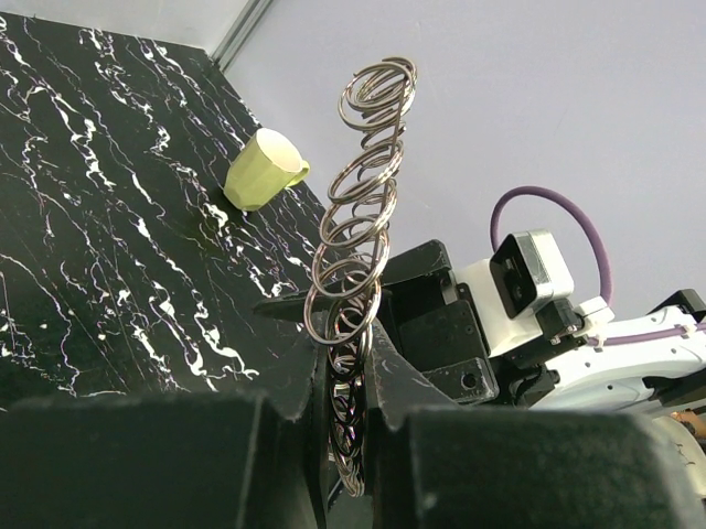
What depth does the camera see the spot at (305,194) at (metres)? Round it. 0.83m
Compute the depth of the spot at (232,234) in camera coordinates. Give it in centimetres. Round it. 63cm
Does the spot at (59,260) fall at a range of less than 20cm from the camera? Nope
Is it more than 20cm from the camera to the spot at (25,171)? Yep
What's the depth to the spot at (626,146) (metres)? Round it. 0.65m
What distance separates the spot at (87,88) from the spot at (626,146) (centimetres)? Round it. 79cm
